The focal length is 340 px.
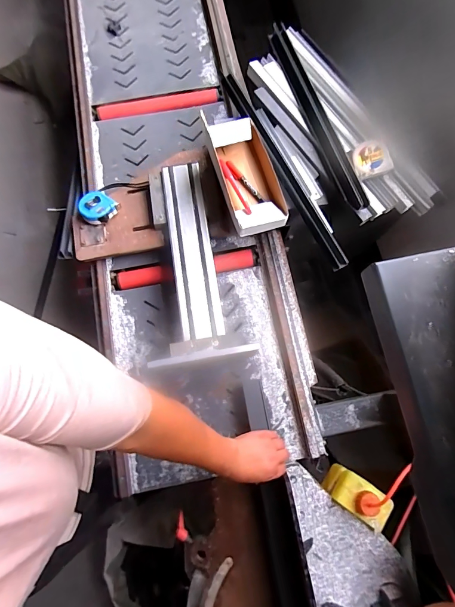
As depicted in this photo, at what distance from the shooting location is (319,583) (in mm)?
574

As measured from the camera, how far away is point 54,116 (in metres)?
1.580

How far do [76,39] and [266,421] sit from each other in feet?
3.274

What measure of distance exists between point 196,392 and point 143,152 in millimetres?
575

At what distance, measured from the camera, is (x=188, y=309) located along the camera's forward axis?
644 mm

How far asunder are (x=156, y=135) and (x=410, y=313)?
0.782 meters

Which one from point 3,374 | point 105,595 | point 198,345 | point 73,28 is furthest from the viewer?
point 105,595

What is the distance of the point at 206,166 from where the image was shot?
0.746m

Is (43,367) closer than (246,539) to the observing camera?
Yes

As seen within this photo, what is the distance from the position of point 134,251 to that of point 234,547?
0.604 m

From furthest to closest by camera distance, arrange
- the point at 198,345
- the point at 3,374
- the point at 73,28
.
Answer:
1. the point at 73,28
2. the point at 198,345
3. the point at 3,374

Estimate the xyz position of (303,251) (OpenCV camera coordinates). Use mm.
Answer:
(229, -155, 1031)

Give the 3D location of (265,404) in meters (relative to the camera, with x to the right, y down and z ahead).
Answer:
(0.075, 0.200, 0.681)

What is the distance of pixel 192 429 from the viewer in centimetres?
43.4

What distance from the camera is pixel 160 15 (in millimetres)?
918

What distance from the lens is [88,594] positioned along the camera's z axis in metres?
1.197

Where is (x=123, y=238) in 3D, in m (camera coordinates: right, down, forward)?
(-0.219, -0.137, 0.723)

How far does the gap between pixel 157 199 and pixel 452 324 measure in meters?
0.611

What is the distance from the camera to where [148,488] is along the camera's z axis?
2.110 feet

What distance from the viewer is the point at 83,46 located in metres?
0.890

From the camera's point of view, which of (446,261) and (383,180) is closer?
(446,261)

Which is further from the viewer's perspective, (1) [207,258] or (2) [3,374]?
(1) [207,258]

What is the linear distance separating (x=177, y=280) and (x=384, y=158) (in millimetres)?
446
